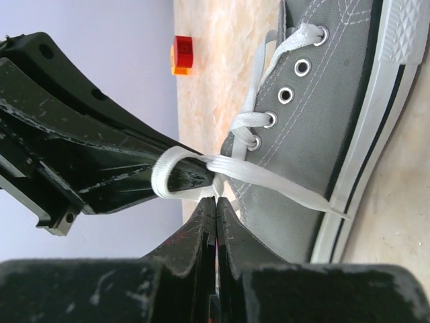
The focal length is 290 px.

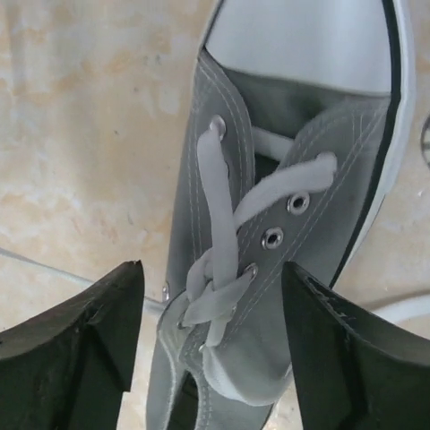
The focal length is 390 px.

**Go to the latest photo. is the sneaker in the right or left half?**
right

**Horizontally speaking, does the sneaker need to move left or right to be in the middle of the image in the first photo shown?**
left

